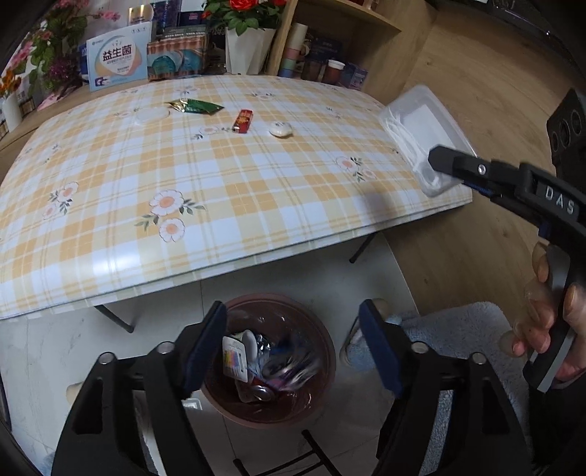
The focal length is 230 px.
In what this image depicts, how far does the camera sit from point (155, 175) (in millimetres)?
232

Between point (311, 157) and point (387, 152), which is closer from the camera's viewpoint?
point (311, 157)

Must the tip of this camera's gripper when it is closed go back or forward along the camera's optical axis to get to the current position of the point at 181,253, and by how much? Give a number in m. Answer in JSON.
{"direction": "forward", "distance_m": 0.066}

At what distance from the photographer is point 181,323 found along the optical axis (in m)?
0.578

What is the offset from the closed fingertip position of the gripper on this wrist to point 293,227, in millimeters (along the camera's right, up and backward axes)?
(3, 52, -115)

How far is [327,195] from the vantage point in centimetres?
27.9

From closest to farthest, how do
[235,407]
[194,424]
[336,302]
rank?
[235,407], [194,424], [336,302]

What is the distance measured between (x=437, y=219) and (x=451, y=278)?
0.721 feet

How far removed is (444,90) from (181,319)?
3.845 ft

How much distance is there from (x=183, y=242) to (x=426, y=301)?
0.894m

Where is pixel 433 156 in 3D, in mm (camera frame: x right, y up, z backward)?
(95, 58, -121)

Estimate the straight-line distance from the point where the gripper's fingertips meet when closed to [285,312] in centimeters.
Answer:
34.6

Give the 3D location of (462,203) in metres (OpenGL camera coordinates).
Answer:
(0.454, 0.106, -0.467)

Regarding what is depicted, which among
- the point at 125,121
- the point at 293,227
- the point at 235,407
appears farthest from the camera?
the point at 235,407

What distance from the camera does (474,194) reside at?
52.8 centimetres

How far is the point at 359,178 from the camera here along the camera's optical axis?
1.061ft

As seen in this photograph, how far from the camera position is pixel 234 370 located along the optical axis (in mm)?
462

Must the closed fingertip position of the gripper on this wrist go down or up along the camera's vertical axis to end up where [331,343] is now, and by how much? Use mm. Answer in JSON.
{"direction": "down", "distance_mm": 156}

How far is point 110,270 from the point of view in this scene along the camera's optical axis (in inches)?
6.46

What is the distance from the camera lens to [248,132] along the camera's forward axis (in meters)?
0.325

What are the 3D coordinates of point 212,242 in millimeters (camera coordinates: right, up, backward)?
(-77, 1, -210)

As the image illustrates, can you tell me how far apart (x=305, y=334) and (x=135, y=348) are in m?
0.502

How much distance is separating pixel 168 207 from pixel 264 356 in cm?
44.6

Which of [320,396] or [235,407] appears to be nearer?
[320,396]

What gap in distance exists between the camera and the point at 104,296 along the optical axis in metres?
0.164

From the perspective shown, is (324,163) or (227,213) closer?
(227,213)

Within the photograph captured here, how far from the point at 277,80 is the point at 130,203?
0.583 meters
